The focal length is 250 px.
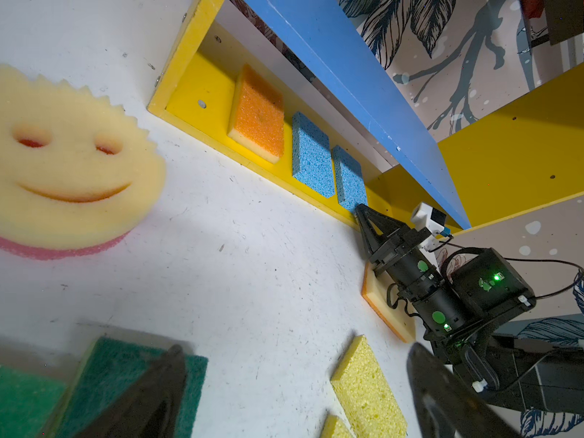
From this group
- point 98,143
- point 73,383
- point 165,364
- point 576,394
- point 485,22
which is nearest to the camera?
point 165,364

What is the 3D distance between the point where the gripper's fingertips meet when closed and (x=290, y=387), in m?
0.17

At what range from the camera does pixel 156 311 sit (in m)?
0.18

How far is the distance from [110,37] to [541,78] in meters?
0.85

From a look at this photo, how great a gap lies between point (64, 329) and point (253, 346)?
135mm

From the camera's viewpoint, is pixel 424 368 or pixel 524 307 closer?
pixel 424 368

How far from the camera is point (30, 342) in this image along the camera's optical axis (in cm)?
13.7

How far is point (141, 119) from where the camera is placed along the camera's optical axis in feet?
0.75

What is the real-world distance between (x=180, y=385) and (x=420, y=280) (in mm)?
330

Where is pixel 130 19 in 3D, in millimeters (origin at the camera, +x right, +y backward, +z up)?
(-172, -259, 198)

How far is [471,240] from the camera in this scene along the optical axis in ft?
2.41

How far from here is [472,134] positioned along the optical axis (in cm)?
49.0

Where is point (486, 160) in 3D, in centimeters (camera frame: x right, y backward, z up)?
(36.8, -45.8, 10.4)

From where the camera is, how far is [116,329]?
164 mm

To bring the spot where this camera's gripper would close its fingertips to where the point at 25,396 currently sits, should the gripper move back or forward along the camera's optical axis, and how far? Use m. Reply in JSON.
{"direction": "forward", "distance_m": 0.023}

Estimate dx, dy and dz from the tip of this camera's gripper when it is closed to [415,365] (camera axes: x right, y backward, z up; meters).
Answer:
(0.044, 0.007, 0.000)

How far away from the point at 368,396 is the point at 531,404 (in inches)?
6.69

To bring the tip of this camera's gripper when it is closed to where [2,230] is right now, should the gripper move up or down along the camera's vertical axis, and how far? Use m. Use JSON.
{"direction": "up", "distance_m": 0.044}

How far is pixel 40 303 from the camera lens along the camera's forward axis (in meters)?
0.14

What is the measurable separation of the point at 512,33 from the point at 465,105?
0.16 m

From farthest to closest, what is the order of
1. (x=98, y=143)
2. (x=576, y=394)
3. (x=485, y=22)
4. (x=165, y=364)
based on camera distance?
(x=485, y=22) > (x=576, y=394) > (x=98, y=143) > (x=165, y=364)

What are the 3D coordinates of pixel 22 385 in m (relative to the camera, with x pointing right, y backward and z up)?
(-0.126, -0.118, -0.073)

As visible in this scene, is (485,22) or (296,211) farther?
(485,22)

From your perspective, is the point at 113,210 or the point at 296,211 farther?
the point at 296,211

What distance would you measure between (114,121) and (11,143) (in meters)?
0.05

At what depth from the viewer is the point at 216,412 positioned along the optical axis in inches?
7.38

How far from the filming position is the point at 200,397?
6.58 inches
